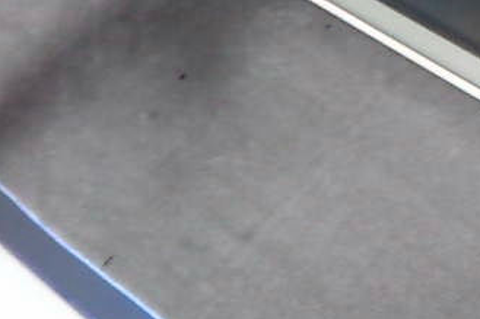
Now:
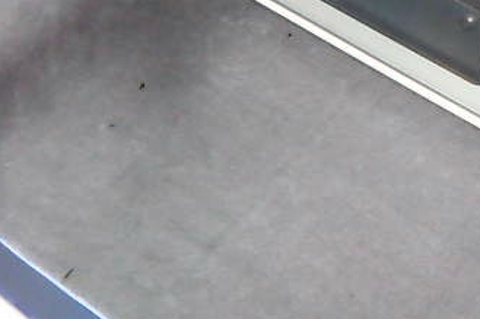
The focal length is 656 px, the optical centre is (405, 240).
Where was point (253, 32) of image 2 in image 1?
[291, 24]
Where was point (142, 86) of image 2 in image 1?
[182, 77]
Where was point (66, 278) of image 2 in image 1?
[105, 265]
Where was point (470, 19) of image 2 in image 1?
out of view
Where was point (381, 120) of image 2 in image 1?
[417, 112]
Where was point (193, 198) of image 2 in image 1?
[230, 188]
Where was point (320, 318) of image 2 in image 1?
[353, 308]
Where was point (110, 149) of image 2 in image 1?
[150, 138]
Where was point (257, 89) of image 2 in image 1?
[294, 80]
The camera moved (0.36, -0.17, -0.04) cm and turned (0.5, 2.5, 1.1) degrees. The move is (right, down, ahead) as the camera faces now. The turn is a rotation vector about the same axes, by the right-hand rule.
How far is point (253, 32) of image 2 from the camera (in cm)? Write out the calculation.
In image 1: (291, 24)
Lens distortion: small
Corrected for the turn = (291, 24) rotated by (-0.5, -2.5, -1.1) degrees = (258, 31)
Disparity in x = 258 - 253 = 5 px, too small to triangulate
Depth by eye ≈ 53.5 cm
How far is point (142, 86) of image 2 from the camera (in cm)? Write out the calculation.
In image 1: (182, 77)
Lens distortion: small
Corrected for the turn = (182, 77) rotated by (-0.5, -2.5, -1.1) degrees = (147, 85)
Disparity in x = 147 - 142 = 5 px, too small to triangulate
Depth by eye ≈ 52.3 cm
